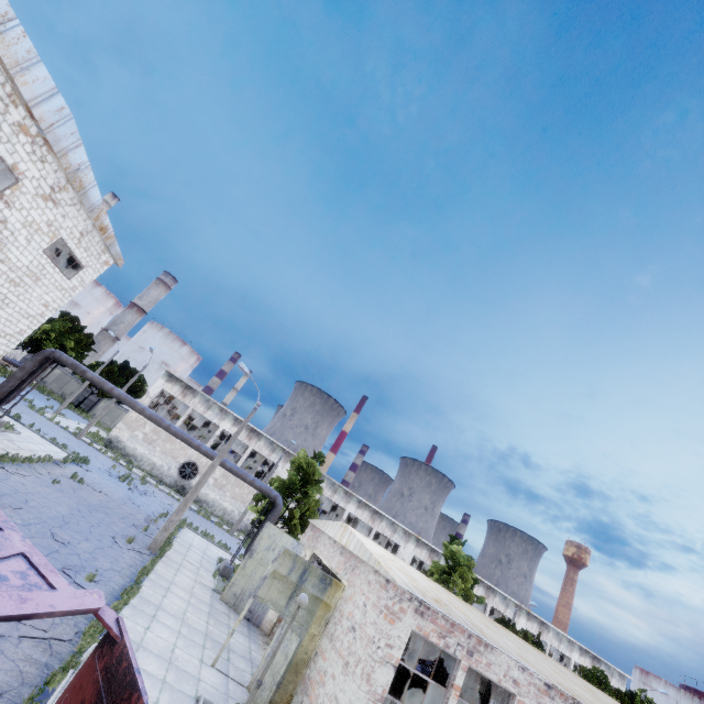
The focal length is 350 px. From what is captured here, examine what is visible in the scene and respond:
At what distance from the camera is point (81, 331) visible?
1885 inches

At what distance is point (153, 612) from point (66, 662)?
507cm

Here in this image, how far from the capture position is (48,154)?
1363 cm

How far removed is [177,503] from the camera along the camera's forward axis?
33.1 m

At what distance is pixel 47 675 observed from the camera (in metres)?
7.32

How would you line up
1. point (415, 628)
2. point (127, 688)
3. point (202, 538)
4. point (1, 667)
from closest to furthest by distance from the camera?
point (127, 688), point (1, 667), point (415, 628), point (202, 538)

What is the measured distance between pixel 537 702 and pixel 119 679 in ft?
39.3

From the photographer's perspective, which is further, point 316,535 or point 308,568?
point 316,535

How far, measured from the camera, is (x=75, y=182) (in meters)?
15.0

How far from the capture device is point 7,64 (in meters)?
10.5

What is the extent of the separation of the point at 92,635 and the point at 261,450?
3313 cm

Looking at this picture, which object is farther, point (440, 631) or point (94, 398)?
point (94, 398)

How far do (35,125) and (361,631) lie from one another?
20.0 meters

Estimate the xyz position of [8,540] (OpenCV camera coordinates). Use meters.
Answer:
(-4.26, 2.34, 4.36)

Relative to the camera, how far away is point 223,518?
38.2m

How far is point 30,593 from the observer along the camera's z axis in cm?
371

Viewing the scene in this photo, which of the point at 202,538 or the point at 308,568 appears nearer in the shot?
the point at 308,568

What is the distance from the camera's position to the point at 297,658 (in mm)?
11602

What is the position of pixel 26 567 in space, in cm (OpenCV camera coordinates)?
(-384, 254, 416)

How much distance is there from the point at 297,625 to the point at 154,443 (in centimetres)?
3289

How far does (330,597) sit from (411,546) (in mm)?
35723

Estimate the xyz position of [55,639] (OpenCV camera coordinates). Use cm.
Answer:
(-703, 682, 835)

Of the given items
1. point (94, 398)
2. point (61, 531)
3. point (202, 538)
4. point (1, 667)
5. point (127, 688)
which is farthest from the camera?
point (94, 398)
